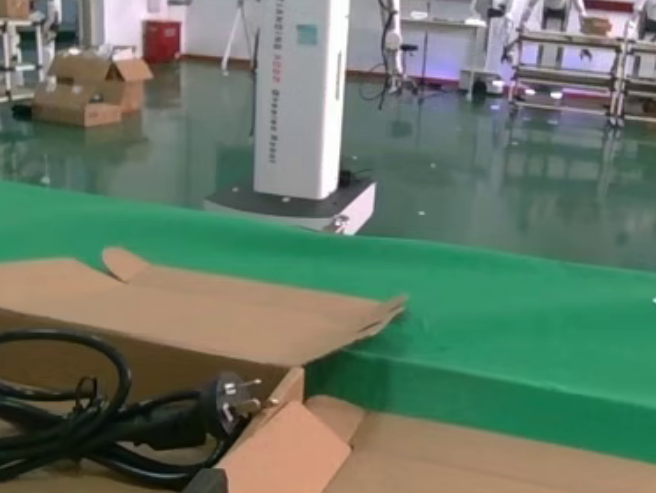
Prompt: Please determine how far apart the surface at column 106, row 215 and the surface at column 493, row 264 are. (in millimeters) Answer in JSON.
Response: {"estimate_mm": 467}

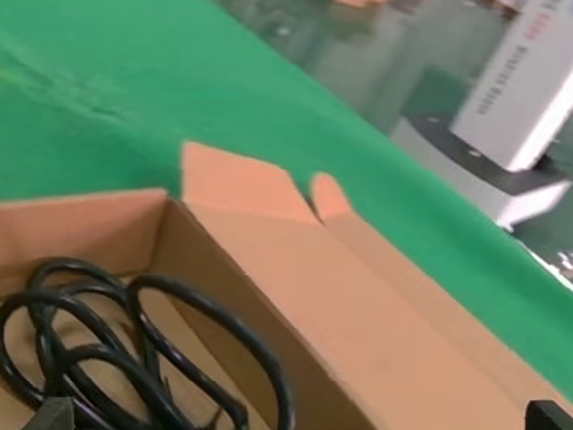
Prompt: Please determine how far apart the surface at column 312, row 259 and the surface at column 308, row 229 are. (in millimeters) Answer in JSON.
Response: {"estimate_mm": 55}

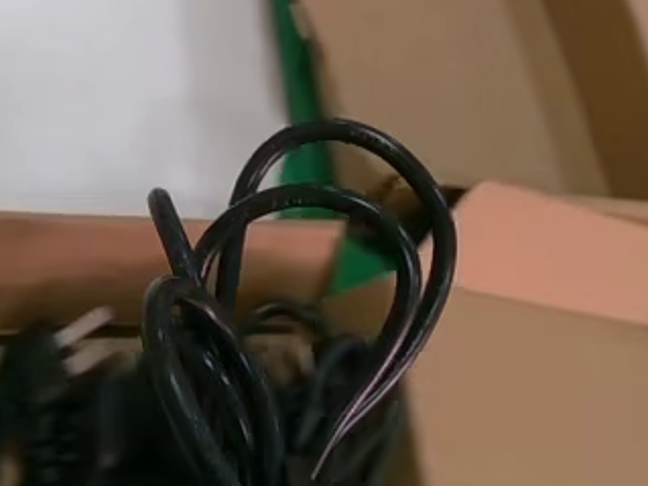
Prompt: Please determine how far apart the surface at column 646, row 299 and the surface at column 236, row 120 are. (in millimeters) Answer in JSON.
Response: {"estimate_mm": 221}

